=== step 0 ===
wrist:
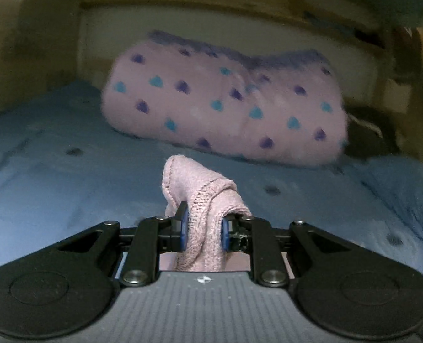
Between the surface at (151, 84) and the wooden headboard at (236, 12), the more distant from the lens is the wooden headboard at (236, 12).
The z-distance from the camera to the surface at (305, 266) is 7.4 cm.
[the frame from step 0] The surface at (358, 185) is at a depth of 77.6 cm.
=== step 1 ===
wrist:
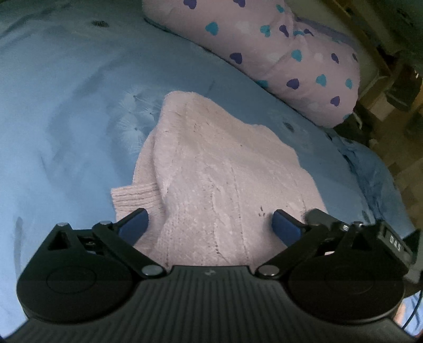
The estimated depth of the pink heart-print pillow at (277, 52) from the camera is 52.6 cm.
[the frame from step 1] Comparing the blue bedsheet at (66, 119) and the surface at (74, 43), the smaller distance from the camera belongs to the blue bedsheet at (66, 119).
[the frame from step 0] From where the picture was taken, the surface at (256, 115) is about 73.5 cm away.
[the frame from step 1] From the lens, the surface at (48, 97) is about 17.2 cm away.
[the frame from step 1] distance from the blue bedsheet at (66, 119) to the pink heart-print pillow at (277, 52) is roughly 59.7 cm
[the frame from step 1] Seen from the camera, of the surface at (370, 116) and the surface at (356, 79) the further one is the surface at (370, 116).
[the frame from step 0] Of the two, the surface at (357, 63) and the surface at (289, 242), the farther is the surface at (357, 63).
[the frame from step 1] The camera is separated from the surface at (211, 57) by 55.2 cm.
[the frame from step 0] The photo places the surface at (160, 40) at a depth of 85.2 cm.
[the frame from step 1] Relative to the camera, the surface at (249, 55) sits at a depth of 54.9 cm.
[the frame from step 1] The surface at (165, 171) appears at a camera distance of 15.4 cm.
